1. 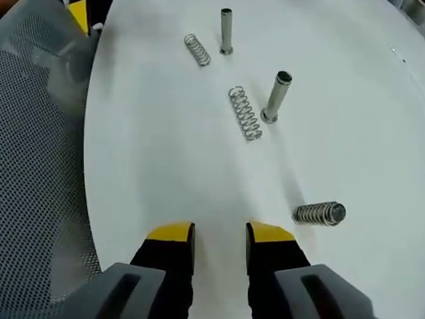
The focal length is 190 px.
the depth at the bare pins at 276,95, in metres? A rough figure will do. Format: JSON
{"value_m": 0.13}

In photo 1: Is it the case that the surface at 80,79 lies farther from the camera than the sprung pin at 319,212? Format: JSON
{"value": true}

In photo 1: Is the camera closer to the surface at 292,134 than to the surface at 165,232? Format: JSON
{"value": false}

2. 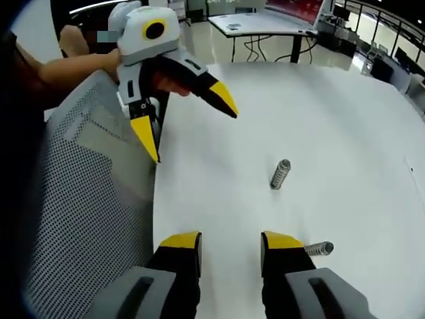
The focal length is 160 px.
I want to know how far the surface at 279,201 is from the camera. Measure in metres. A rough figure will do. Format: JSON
{"value_m": 0.20}

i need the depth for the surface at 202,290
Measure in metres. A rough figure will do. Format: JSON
{"value_m": 0.15}

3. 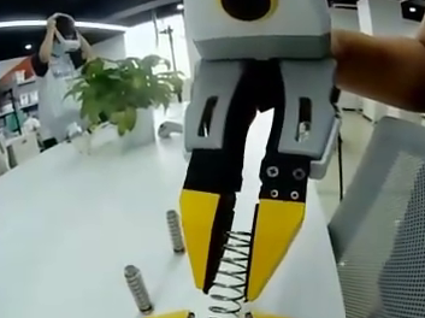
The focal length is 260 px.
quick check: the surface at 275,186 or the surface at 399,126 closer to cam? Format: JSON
{"value": "surface at 275,186"}

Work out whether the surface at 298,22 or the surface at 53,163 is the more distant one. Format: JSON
{"value": "surface at 53,163"}

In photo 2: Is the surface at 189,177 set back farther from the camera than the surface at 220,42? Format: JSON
{"value": false}

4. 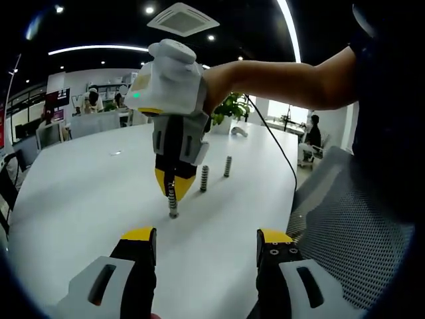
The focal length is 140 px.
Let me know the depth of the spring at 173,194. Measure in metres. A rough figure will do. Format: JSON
{"value_m": 0.21}

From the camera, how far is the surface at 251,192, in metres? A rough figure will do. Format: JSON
{"value_m": 0.31}

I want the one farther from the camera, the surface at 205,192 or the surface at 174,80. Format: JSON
{"value": "surface at 205,192"}

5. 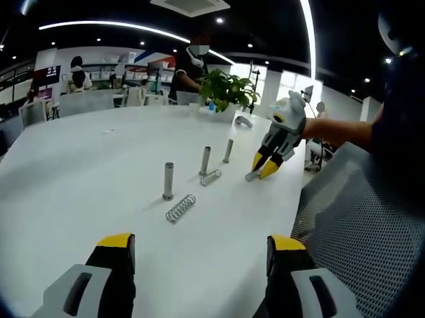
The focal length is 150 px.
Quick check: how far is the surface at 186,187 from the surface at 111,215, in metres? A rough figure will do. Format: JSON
{"value_m": 0.13}

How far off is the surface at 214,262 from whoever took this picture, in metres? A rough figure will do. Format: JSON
{"value_m": 0.14}

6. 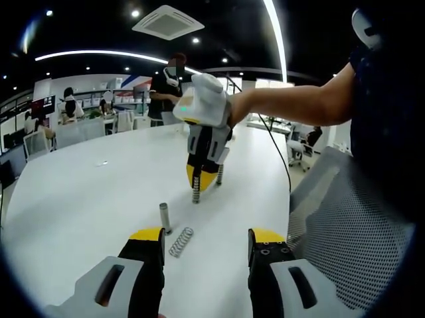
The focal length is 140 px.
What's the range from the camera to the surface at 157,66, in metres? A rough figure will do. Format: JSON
{"value_m": 4.12}

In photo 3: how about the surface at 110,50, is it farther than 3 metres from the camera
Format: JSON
{"value": true}

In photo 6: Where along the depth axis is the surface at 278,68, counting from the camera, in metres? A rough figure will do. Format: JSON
{"value_m": 3.53}

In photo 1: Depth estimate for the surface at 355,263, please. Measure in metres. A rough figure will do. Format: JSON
{"value_m": 0.12}

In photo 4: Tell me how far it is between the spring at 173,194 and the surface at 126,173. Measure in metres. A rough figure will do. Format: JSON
{"value_m": 0.22}

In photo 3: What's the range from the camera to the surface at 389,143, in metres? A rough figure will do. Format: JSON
{"value_m": 0.24}

